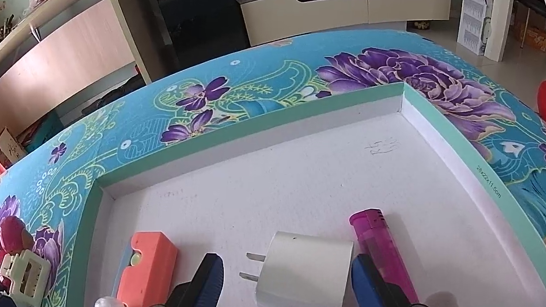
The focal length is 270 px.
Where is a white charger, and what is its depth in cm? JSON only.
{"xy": [302, 277], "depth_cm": 12.1}
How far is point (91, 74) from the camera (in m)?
1.072
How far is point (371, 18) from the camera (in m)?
1.178
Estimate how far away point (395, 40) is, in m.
0.327
